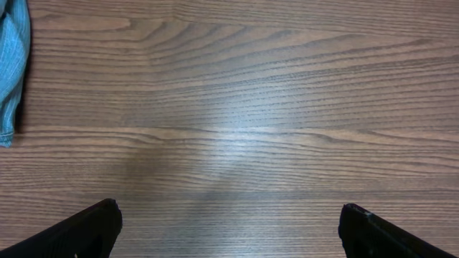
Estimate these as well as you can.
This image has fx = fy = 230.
Prompt: left or right of the jaws: the blue cloth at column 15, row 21
Response: Left

Prompt: Does the hand have to go higher or lower in its camera image to point at the blue cloth?
Response: Up

Prompt: How far in front of the tool tip does the blue cloth sit along the tool axis, ignoring sideways offset? No need to be exact. Don't use digits.
Response: Eighteen centimetres

